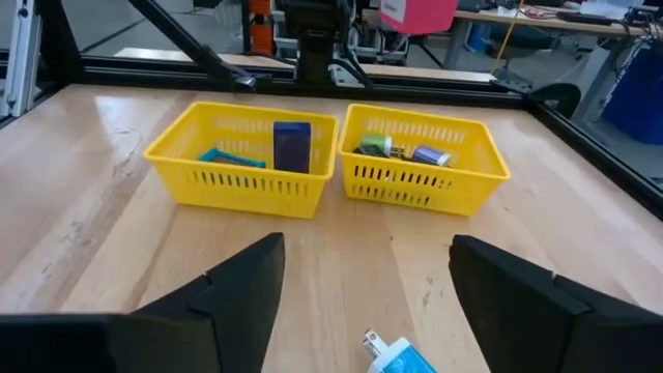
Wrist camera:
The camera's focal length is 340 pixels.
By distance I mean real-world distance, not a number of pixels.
The distance of pixel (264,20) from pixel (621,113) is about 2747 millimeters.
Of pixel (264,20) and pixel (373,231), nearest the camera position is pixel (373,231).
Of the two, pixel (334,24) and pixel (397,181), the one nearest the camera is pixel (397,181).
